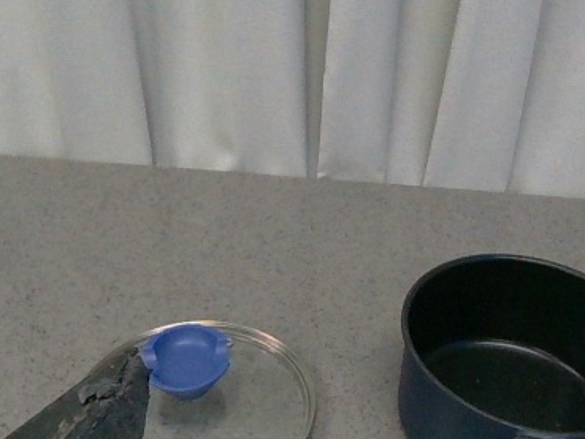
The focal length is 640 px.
Say the depth of the surface at (292,351). Answer in centimetres. Answer: around 47.8 cm
I'd like the distance from the camera to the surface at (102,316). Answer in centimetres. Answer: around 52.8 cm
Which one is less deep in the scene, the surface at (354,76) or the surface at (452,427)? Answer: the surface at (452,427)
The surface at (202,65) or the surface at (227,254): which one is farther away from the camera? Answer: the surface at (202,65)
Determine the distance from the surface at (227,254) to the surface at (202,65). Answer in centimetres. Answer: around 22.4 cm
